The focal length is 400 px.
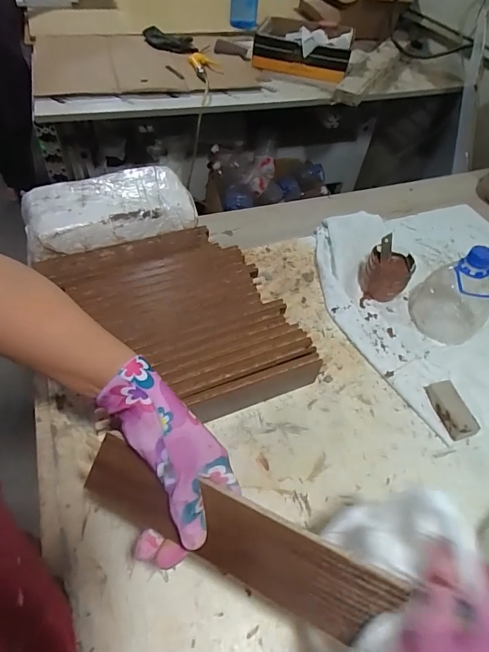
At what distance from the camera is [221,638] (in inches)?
14.58

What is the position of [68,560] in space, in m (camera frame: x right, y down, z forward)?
(-0.169, 0.223, 0.394)

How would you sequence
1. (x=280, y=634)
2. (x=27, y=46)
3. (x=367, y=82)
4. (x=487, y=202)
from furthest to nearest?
(x=27, y=46)
(x=367, y=82)
(x=487, y=202)
(x=280, y=634)

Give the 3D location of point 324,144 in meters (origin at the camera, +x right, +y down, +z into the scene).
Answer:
(0.342, -0.790, 1.703)

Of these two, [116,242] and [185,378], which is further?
[116,242]

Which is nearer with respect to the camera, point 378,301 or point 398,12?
point 378,301

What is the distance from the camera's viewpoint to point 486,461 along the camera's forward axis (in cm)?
50.0

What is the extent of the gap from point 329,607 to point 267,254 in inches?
19.95

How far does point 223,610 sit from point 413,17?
77.64 inches

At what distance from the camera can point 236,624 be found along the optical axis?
377 mm

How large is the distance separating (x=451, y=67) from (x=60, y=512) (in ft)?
5.71

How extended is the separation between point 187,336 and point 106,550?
0.785 ft

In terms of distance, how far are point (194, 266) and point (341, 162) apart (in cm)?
151.8

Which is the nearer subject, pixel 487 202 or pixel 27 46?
pixel 487 202

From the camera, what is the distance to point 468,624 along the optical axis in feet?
0.82

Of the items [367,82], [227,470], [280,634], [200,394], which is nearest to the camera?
[227,470]

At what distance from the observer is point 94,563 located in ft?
1.29

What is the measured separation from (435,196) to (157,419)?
785 millimetres

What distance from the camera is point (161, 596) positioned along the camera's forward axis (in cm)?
38.4

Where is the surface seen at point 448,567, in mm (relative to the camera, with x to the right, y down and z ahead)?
(131, 154, 272)

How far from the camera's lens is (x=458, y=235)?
2.535 ft

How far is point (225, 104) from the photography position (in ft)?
3.92

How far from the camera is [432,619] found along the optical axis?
0.824ft
